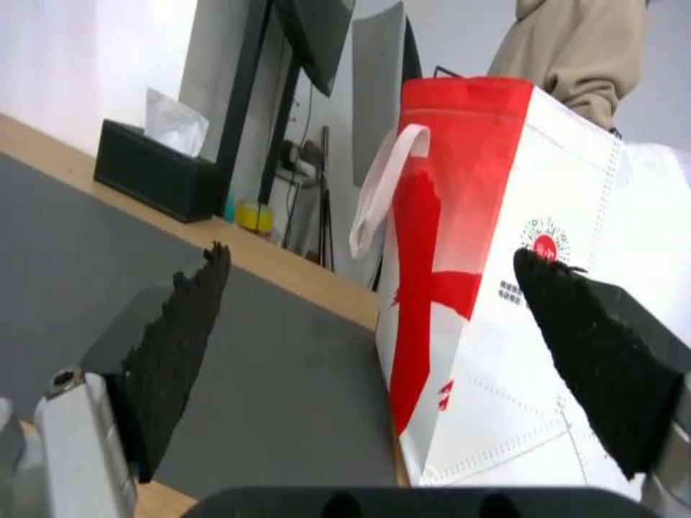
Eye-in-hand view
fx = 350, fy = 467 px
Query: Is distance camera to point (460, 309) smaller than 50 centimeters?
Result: yep
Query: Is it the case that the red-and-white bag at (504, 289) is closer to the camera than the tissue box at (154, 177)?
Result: yep
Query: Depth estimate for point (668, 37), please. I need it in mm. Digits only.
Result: 2613
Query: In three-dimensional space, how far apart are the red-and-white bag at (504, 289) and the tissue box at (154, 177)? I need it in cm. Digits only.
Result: 67.5
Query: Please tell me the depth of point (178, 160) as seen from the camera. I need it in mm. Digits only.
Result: 693
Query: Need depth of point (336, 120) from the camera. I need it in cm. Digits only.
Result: 290.6
